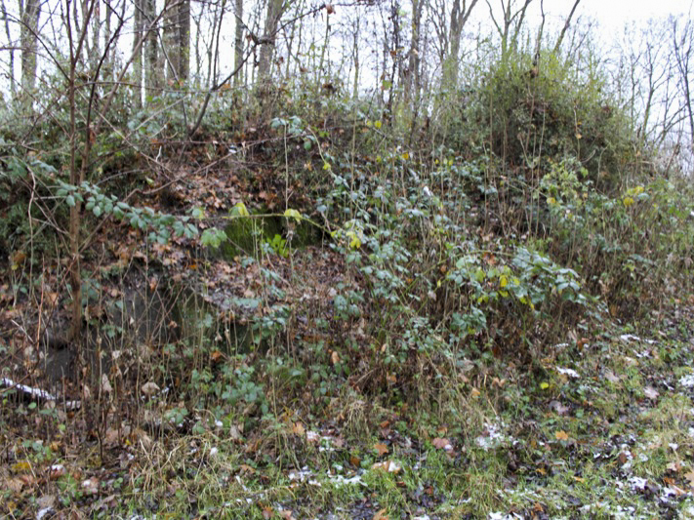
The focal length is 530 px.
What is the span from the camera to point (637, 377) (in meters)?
4.77

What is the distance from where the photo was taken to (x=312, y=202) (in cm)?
635

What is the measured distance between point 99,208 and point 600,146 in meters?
7.19

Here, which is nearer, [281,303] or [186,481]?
[186,481]

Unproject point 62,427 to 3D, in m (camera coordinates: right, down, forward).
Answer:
(-1.90, 1.12, 3.55)

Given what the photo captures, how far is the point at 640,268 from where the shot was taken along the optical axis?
20.8ft

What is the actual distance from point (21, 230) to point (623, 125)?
793cm

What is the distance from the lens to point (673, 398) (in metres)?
4.45

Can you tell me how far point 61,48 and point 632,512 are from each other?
6.59 metres

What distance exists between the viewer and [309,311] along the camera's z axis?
456 cm

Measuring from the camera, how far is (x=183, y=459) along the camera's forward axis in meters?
3.39

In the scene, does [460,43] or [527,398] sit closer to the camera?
[527,398]

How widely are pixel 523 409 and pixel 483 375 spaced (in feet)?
1.38

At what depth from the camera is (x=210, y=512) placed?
3.05 meters

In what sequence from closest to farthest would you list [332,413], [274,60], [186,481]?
[186,481]
[332,413]
[274,60]

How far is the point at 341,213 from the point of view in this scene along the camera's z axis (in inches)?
228

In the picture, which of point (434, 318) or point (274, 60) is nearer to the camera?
point (434, 318)

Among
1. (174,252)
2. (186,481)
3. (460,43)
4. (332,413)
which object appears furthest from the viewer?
(460,43)

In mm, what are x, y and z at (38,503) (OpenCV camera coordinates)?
(-1766, 1397, 3042)

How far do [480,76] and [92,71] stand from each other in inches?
211

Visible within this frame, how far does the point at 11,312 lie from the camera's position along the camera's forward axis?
4.55 meters

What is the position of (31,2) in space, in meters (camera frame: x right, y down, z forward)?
(-2.84, -2.32, 4.78)

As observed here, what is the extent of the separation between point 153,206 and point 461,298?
3.29 m
